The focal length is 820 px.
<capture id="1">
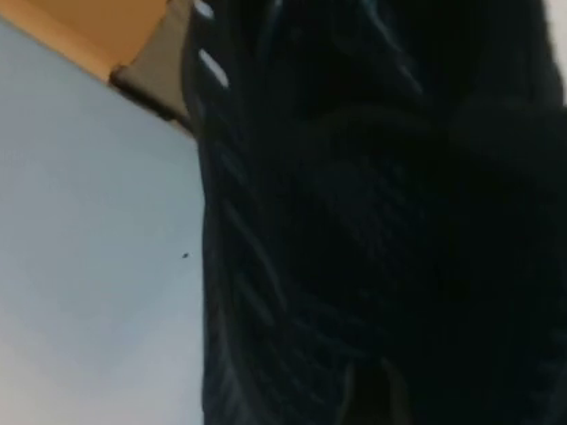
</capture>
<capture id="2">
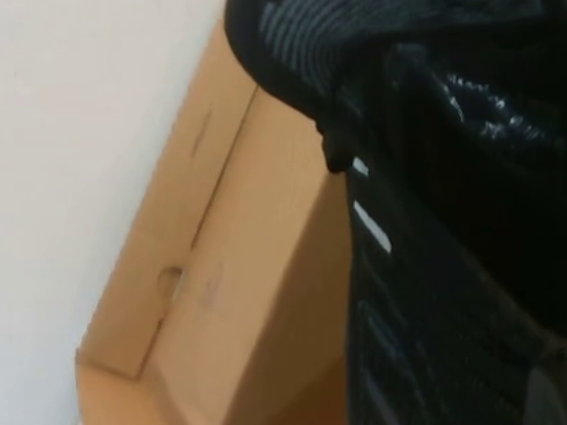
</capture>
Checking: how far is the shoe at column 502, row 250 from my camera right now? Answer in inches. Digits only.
6.5
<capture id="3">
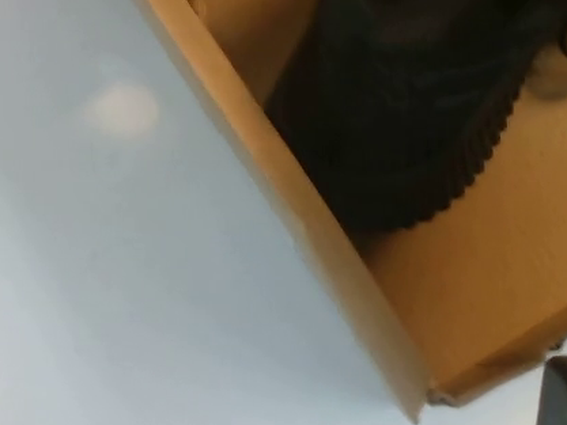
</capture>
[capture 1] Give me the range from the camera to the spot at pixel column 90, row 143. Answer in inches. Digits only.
18.4
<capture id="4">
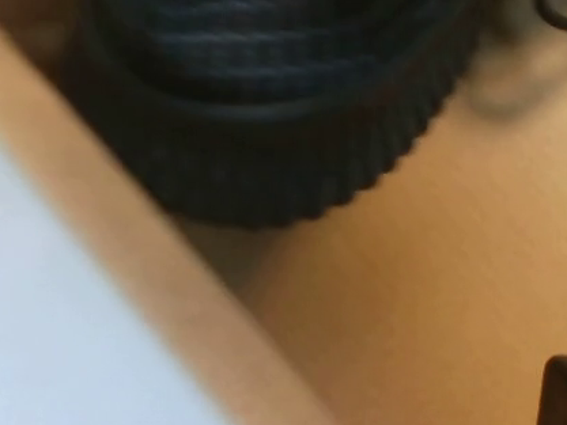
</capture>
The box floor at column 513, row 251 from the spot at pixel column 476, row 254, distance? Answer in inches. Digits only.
0.4
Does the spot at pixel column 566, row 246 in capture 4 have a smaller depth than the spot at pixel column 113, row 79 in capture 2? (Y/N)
Y
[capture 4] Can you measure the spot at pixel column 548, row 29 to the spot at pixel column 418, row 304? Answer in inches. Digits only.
3.9
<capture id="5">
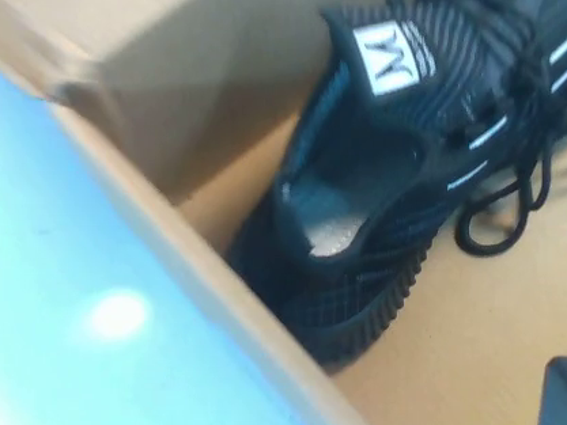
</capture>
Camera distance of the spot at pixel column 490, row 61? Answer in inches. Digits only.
14.1
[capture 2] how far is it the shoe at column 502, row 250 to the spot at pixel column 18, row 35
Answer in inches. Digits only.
14.3
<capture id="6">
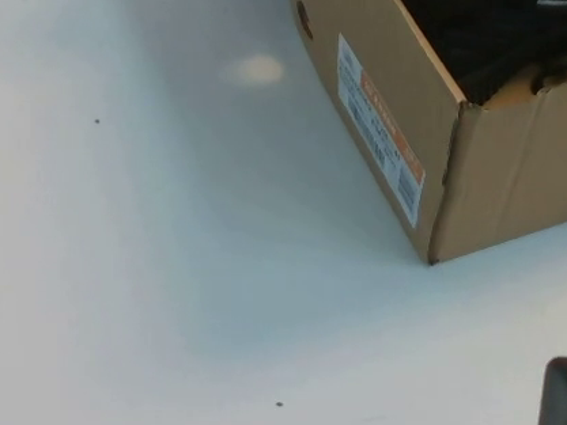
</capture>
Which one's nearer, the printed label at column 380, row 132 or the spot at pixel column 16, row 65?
printed label at column 380, row 132
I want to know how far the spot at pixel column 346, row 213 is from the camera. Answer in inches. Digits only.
18.8
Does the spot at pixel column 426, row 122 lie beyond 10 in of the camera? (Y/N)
Y
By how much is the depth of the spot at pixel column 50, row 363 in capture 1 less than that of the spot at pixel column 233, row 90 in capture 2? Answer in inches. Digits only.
3.1
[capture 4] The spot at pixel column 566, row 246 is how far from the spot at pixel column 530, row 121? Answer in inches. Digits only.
1.6
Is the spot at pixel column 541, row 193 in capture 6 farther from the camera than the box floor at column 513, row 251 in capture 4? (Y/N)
Y
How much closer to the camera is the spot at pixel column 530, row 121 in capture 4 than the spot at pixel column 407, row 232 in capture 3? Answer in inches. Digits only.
3.7
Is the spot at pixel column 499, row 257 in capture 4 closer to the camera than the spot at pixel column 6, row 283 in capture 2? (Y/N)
Y
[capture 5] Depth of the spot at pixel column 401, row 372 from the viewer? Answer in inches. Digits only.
15.1
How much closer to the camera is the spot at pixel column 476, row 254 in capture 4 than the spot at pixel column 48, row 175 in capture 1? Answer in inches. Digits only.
9.1
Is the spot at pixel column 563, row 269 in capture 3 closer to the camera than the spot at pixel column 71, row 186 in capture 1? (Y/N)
Y
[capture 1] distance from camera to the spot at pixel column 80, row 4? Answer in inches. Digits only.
18.9
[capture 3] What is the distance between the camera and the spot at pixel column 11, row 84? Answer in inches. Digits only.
15.5
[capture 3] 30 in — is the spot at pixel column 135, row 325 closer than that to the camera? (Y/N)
Y
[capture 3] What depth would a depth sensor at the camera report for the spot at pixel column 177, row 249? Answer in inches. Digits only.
14.4
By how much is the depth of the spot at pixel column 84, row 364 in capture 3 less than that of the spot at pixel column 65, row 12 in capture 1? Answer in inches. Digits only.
4.8
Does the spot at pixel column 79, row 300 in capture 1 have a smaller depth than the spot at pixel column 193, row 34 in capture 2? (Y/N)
Y
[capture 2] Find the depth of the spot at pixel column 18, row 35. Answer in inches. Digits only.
18.0
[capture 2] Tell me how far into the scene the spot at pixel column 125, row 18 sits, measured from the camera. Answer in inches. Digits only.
19.9
